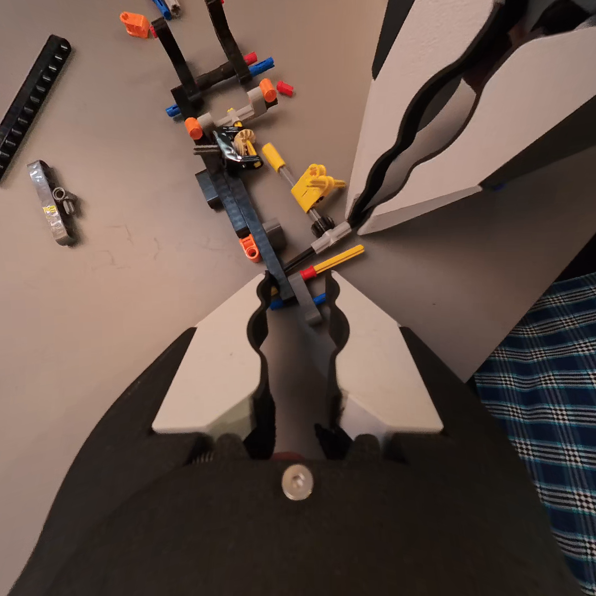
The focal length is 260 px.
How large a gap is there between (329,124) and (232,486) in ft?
0.621

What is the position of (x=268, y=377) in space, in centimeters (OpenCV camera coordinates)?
(-1.7, 4.5, 14.9)

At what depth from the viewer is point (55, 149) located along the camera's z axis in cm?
16.7

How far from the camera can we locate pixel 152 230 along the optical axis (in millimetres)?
160

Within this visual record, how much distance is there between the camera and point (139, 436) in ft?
0.198

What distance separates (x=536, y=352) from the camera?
17.3 cm

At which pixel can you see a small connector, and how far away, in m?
[69,203], 0.157 m

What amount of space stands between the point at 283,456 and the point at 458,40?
0.624 ft

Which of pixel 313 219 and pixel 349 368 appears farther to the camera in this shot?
pixel 313 219

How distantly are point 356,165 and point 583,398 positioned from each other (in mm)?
179

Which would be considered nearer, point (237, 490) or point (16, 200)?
point (237, 490)

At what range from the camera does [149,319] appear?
0.505ft

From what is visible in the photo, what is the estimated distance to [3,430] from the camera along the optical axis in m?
0.148

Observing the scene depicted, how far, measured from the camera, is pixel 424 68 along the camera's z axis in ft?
0.306

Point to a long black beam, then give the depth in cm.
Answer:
(29, 108), 16.6 cm

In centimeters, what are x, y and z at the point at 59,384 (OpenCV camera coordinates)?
(-13.7, 5.0, 15.0)

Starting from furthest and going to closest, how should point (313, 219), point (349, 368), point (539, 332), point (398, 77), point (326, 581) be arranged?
1. point (539, 332)
2. point (313, 219)
3. point (398, 77)
4. point (349, 368)
5. point (326, 581)

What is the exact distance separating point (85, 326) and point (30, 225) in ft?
0.241

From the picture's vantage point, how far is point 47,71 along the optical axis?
0.548ft

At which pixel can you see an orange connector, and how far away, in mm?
[135,24], 167 mm
